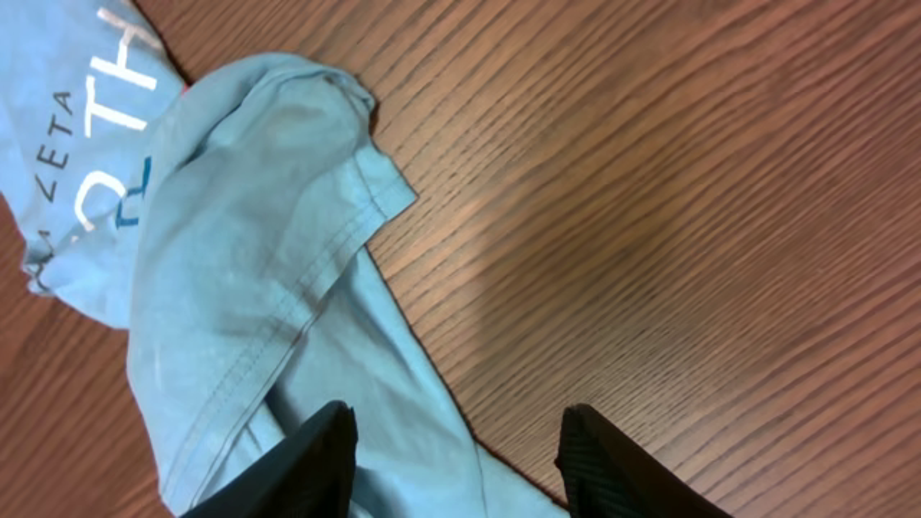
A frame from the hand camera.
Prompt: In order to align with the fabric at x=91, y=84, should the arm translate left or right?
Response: left

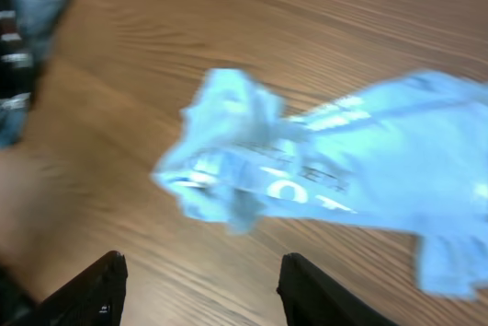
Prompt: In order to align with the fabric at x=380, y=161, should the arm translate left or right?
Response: right

